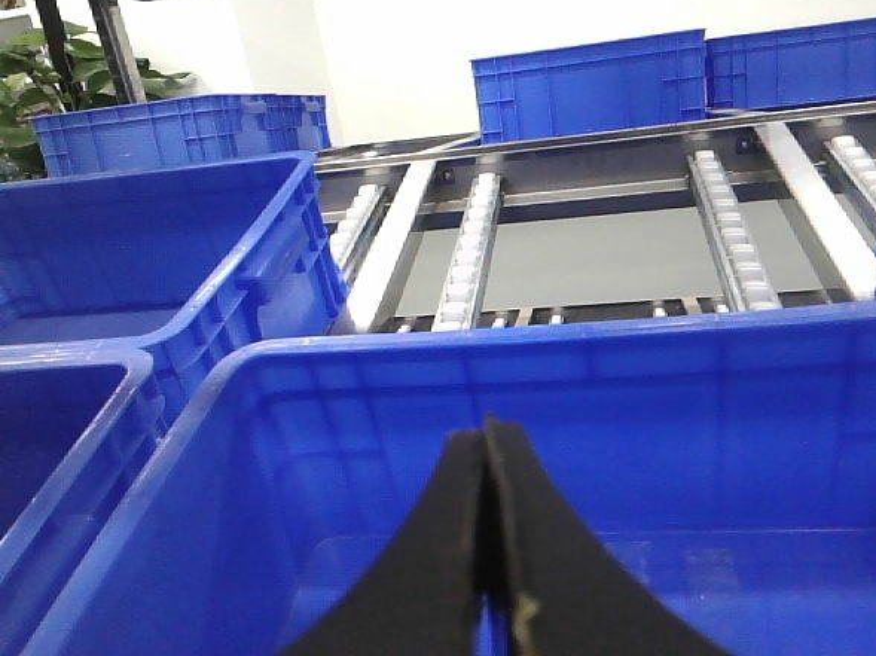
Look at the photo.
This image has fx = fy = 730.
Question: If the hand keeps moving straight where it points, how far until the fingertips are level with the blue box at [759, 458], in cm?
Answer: 27.0 cm

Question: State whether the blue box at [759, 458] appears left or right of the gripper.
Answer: right

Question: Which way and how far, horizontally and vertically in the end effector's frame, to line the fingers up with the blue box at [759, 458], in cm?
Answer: 16.3 cm to the right; 17.6 cm down

